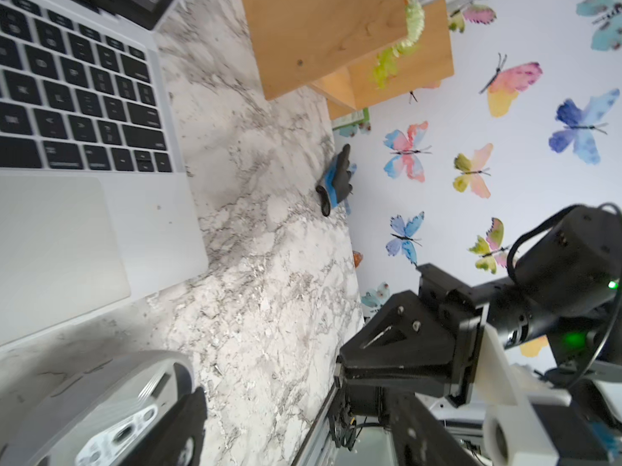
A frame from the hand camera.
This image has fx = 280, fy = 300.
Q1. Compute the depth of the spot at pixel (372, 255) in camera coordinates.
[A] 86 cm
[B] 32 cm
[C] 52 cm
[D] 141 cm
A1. A

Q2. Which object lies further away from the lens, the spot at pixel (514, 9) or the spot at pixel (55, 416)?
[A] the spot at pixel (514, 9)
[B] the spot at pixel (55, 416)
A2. A

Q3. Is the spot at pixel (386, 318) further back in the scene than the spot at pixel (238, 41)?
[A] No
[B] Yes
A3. A

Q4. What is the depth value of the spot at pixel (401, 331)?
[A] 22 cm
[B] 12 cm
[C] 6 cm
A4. A

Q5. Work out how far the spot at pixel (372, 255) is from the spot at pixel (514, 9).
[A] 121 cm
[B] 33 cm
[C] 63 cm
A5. C

